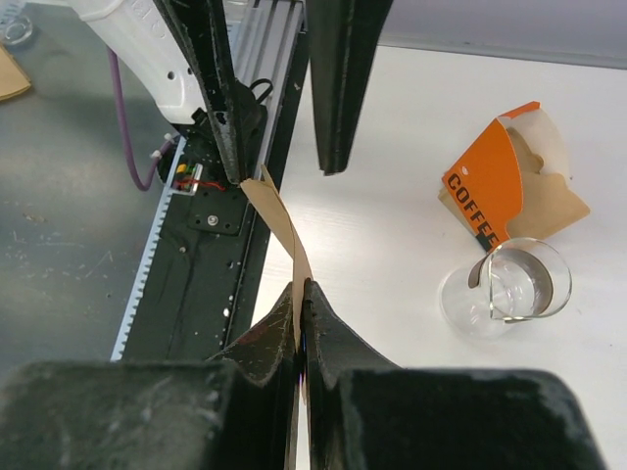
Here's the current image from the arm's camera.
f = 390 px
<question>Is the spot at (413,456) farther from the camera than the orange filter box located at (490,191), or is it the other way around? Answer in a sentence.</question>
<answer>Seen from the camera, of the spot at (413,456) and the orange filter box located at (490,191) the further one is the orange filter box located at (490,191).</answer>
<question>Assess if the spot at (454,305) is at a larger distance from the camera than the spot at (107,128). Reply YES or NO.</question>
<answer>NO</answer>
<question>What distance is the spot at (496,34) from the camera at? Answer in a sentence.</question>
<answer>The spot at (496,34) has a depth from the camera of 0.605m.</answer>
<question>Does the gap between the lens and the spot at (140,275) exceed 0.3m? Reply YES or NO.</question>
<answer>YES</answer>
